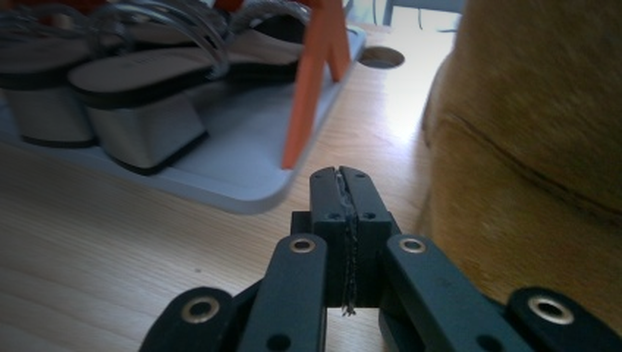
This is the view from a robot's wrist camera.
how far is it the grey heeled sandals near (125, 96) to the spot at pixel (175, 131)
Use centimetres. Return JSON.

{"estimate_cm": 3.5}

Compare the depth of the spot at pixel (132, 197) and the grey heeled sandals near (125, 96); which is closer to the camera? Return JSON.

{"estimate": "grey heeled sandals near (125, 96)"}

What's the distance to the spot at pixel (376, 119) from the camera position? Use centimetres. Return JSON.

{"estimate_cm": 24.5}

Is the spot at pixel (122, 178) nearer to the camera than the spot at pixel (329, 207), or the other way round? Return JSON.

{"estimate": "spot at pixel (329, 207)"}

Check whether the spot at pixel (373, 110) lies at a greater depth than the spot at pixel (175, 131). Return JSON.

{"estimate": true}

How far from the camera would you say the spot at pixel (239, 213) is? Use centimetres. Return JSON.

{"estimate_cm": 18.1}

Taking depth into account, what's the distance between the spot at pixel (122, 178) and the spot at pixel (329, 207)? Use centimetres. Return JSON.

{"estimate_cm": 17.0}

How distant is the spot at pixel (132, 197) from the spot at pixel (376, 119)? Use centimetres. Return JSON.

{"estimate_cm": 17.6}

